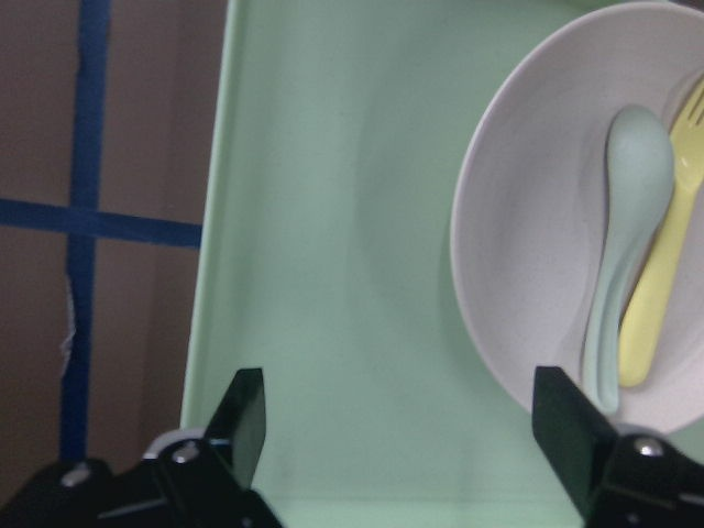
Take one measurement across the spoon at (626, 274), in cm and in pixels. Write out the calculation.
Actual size ≈ 14.2 cm
Edge pixels: (611, 412), (646, 108)
Apparent size = √((646 − 611)² + (412 − 108)²) = 306 px
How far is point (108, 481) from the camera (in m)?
0.099
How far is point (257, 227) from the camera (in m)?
0.203
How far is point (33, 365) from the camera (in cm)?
20.4
